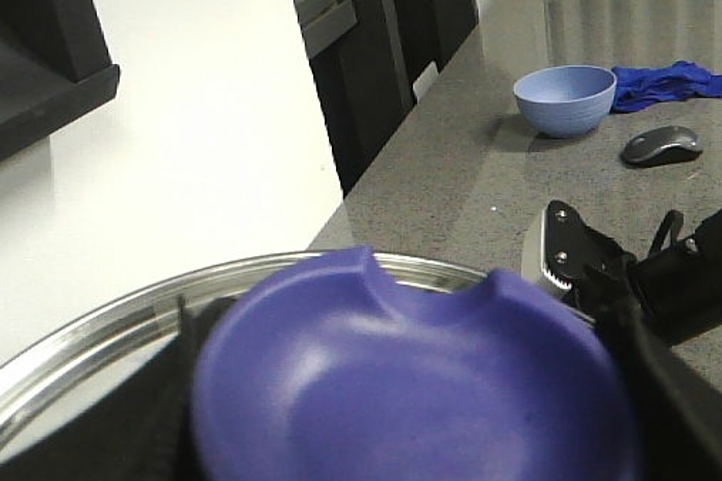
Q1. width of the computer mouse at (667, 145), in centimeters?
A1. My estimate is 4.6 cm.

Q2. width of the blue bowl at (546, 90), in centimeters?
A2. My estimate is 12.7 cm.

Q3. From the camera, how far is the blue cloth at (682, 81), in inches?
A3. 41.4 in or so.

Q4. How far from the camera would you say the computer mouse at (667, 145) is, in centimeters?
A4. 87.0 cm.

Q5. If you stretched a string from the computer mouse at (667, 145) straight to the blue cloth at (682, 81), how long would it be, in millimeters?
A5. Roughly 223 mm in a straight line.

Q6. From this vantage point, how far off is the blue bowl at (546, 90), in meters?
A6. 1.044 m.

